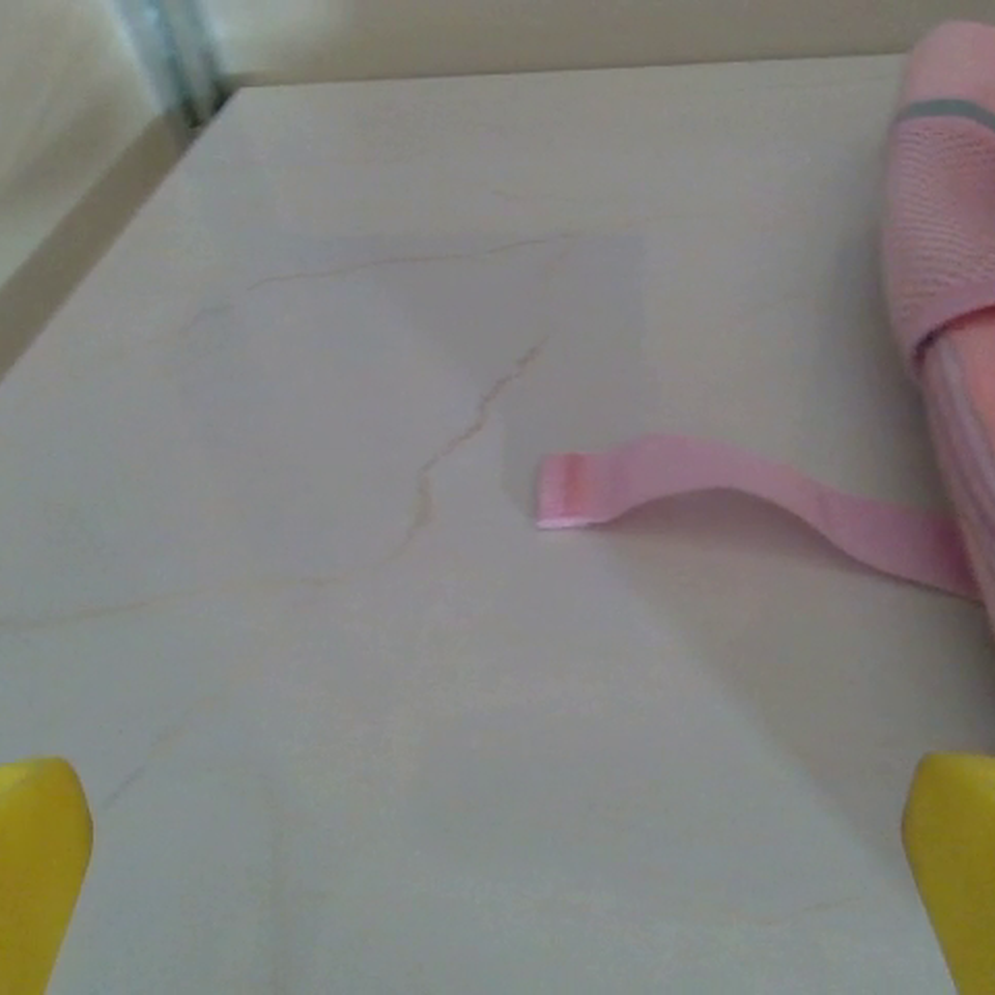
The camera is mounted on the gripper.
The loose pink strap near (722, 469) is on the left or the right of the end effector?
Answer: right
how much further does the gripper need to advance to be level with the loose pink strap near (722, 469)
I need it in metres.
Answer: 0.133 metres
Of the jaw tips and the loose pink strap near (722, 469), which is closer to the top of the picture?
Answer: the loose pink strap near (722, 469)
